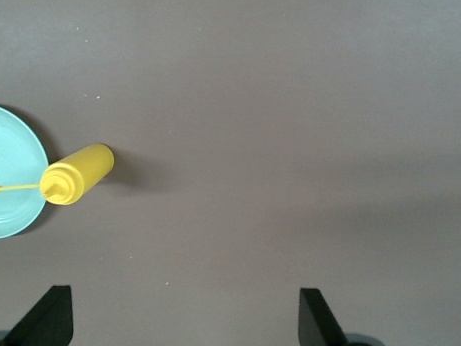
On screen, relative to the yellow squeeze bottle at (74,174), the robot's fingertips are lower.
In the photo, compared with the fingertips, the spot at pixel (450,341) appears lower.
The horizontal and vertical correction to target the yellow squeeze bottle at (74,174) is 13.9 centimetres to the left and 1.0 centimetres up.
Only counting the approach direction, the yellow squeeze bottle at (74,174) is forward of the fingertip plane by 25.8 centimetres.
